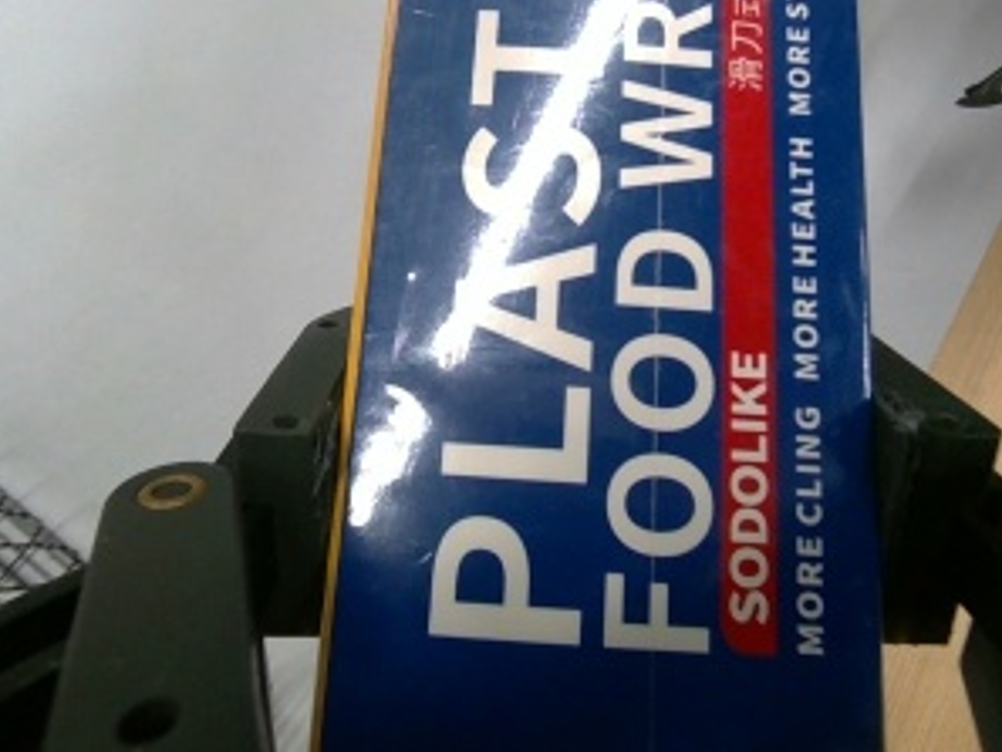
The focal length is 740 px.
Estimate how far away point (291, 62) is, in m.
0.244
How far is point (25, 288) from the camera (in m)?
0.215
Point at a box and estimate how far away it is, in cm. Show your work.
Pixel: (608, 578)
Edges: (352, 347), (868, 347)
Span in pixels = 868 − 352 = 516 px
Physical span ≈ 5.1 cm
Distance from the camera = focal length × physical span / span in pixels = 740 × 5.1 / 516 = 7.3 cm
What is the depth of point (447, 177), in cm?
7.7
